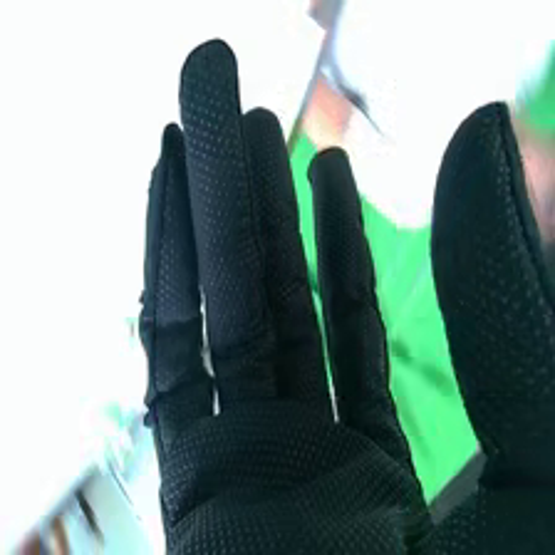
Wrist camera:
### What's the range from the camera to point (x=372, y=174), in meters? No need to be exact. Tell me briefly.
Close to 0.8m.

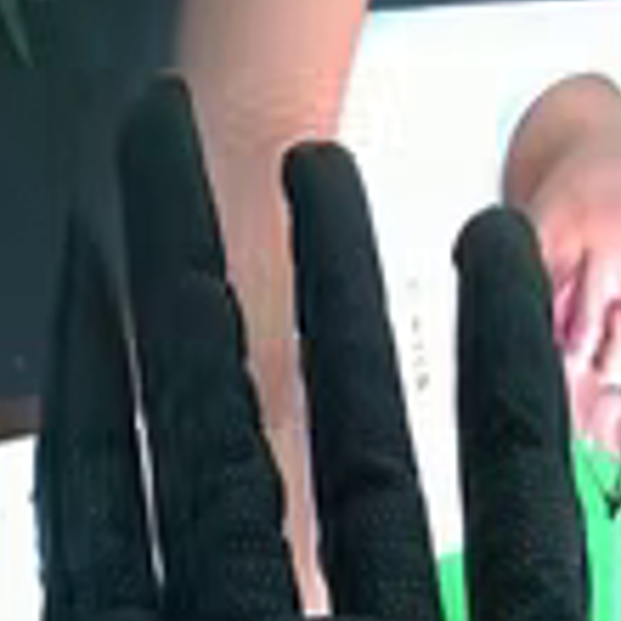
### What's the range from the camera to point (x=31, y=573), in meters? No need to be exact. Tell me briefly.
Close to 0.2m.

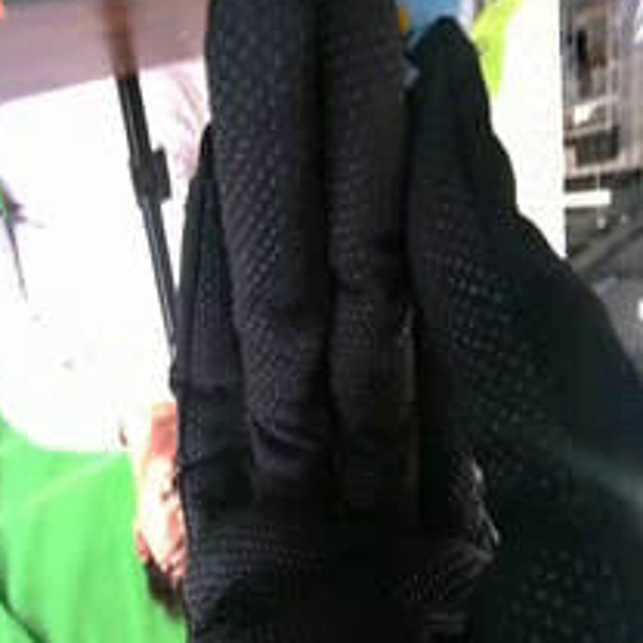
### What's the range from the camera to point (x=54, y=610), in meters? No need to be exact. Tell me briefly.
Close to 1.2m.

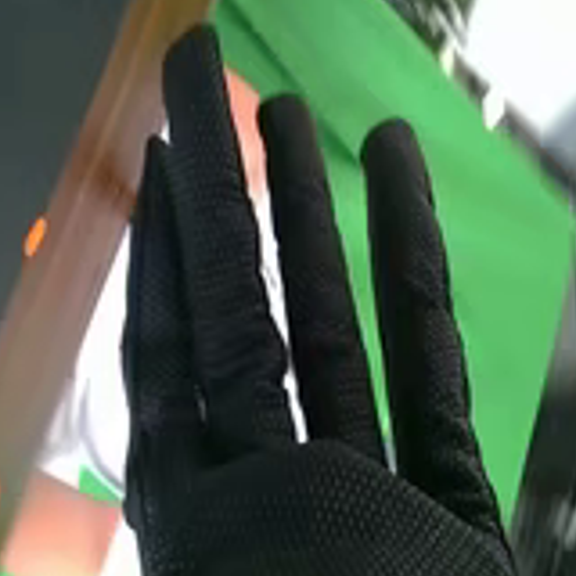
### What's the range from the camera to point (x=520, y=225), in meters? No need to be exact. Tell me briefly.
Close to 1.4m.

